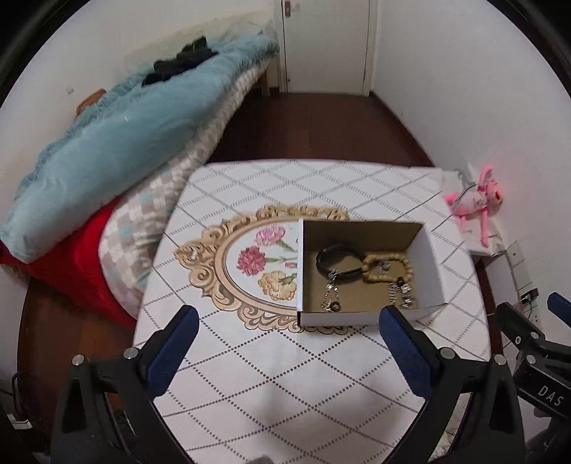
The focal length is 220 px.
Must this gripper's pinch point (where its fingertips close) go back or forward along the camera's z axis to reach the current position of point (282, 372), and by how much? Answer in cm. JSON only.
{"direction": "forward", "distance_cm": 10.3}

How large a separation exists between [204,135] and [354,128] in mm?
1210

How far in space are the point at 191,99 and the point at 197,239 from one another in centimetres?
41.7

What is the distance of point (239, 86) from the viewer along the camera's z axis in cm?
85.4

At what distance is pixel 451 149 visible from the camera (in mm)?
825

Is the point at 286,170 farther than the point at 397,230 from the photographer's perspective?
Yes

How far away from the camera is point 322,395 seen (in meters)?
0.215

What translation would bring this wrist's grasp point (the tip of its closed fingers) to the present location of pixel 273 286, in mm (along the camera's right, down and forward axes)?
(-20, 26, 167)

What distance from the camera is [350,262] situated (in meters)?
0.312

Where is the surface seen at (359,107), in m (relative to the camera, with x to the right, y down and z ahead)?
(0.644, -1.224, 1.633)

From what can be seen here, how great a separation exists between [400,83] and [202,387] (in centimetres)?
195.1

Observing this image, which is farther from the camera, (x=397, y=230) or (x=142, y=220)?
(x=142, y=220)

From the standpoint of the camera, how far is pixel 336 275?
282mm

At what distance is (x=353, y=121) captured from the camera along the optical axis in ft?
4.739

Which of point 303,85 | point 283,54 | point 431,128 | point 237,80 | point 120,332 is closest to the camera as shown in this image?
point 120,332

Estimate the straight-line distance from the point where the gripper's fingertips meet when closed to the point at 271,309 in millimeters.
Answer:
161

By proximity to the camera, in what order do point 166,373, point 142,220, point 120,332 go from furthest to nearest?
point 120,332 → point 142,220 → point 166,373

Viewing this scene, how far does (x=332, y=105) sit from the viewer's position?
5.371ft

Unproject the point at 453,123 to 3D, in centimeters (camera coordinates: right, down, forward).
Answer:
(84.2, -60.7, 75.3)

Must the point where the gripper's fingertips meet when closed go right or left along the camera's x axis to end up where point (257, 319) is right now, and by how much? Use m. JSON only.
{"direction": "left", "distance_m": 0.040}

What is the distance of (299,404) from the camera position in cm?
21.0

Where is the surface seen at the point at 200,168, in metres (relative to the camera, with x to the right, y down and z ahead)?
(-0.202, -0.171, 0.457)

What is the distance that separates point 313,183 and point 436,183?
0.964 ft

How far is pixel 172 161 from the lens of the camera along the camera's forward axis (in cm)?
46.1

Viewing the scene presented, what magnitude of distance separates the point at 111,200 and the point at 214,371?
385 millimetres

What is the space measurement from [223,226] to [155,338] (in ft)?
0.977

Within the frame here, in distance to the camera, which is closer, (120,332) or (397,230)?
(397,230)
